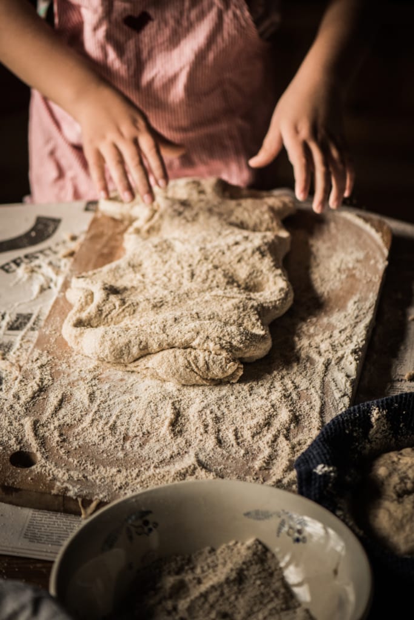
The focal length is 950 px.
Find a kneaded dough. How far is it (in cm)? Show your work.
Location: (186, 284)
Edges: (90, 356), (293, 204)
Size in pixels = sqrt((293 - 90)^2 + (356 - 204)^2) = 254 px
True size: about 28.0 cm
Depth = focal length * true size / size in pixels = 950 * 28.0 / 254 = 104.7 cm
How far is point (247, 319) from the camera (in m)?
0.993
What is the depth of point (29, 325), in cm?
106.6
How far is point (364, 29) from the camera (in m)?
1.205
